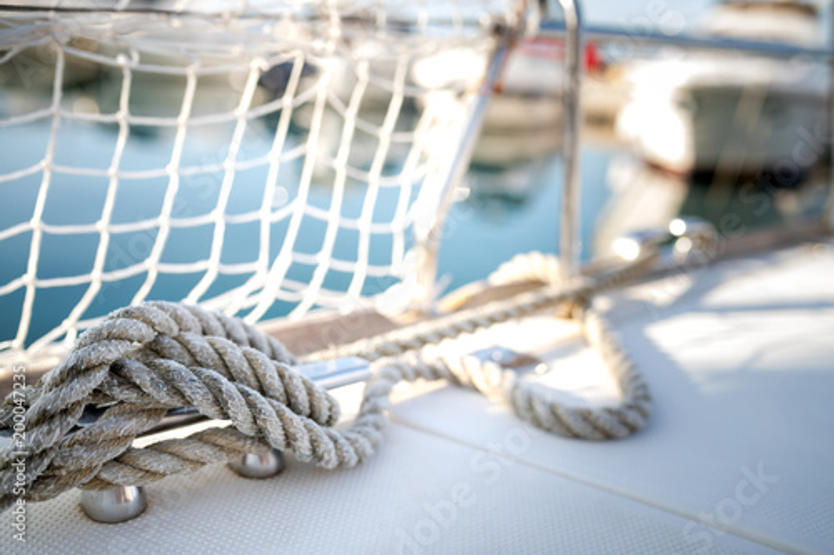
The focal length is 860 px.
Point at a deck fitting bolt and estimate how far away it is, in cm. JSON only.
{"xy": [114, 504], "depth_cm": 54.1}
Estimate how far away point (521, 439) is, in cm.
58.0
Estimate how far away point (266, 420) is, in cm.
54.6
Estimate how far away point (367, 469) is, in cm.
56.5
